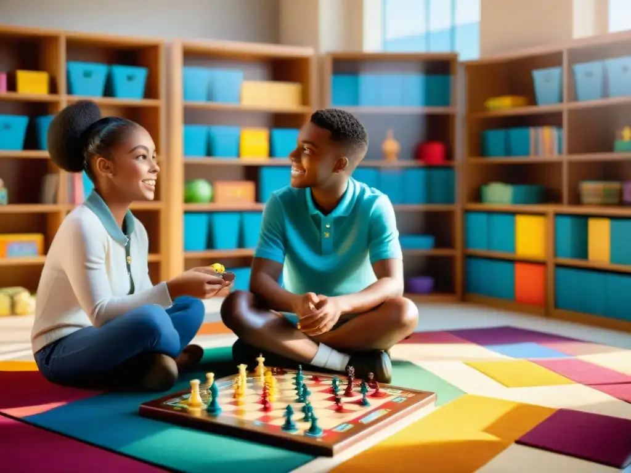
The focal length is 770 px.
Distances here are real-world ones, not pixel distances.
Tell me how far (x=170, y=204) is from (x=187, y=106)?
0.63 meters

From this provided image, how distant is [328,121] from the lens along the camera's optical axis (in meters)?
2.73

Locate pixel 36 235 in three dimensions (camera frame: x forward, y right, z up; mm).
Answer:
(4477, -1635, 5)

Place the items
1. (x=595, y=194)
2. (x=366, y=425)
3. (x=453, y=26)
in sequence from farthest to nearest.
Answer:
(x=453, y=26) → (x=595, y=194) → (x=366, y=425)

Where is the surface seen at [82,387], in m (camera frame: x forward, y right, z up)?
(2.61, -0.79, -0.51)

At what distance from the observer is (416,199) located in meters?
4.99

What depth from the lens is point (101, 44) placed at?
15.6 feet

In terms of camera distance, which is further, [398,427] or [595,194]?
[595,194]

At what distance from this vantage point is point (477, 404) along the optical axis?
244 centimetres

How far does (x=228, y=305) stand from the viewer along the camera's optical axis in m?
2.69

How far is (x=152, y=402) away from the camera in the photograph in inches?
90.4

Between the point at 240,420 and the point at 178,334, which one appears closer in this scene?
the point at 240,420

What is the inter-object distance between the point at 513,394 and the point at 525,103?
8.60 ft

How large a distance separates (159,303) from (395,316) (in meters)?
0.79

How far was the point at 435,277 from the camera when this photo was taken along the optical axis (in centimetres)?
528

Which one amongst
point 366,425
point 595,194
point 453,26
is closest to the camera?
point 366,425

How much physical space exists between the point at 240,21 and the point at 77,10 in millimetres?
1153

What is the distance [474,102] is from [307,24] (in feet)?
4.38

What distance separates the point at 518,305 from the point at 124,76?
2.74 metres

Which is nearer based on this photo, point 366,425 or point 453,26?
point 366,425

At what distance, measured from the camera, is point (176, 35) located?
17.3 ft

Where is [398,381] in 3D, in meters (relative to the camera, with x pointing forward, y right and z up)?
(2.73, 0.30, -0.52)

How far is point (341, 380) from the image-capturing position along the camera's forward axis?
8.36 feet
